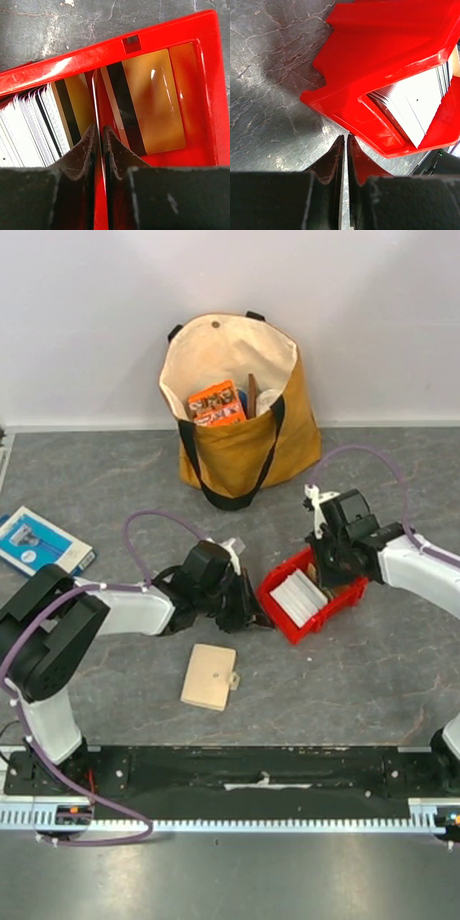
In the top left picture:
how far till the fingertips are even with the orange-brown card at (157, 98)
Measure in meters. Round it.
0.03 m in the pointing direction.

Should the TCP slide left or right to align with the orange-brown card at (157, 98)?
I'd say right.

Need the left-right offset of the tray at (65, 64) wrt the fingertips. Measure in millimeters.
Something like 15 mm left.

